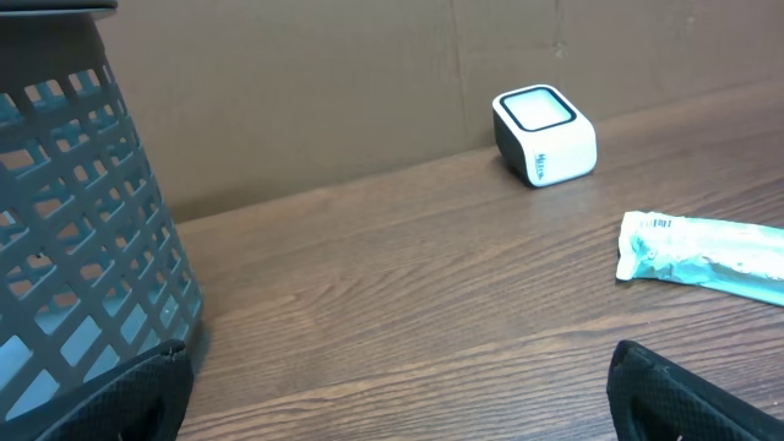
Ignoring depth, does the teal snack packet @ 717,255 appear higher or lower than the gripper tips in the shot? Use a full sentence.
In the shot, the teal snack packet @ 717,255 appears higher than the gripper tips.

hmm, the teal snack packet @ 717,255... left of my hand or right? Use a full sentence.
Measured against the claw, the teal snack packet @ 717,255 lies right.

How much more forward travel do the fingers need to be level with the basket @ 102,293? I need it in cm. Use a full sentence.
Ignoring sideways offset, the basket @ 102,293 is ahead of the fingertips along the tool axis by 11.4 cm.

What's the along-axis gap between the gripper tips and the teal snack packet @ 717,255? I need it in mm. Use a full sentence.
Moving straight along its axis, the tool tip reaches the level of the teal snack packet @ 717,255 after 183 mm.

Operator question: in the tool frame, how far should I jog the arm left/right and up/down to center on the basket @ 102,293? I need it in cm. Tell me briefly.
Go 16.7 cm left and 6.4 cm down.

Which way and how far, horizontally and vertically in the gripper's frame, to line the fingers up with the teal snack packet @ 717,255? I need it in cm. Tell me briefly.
Shift 24.2 cm right and 8.0 cm down.

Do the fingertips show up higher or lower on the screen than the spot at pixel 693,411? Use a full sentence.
In the frame, the fingertips appear higher than the spot at pixel 693,411.

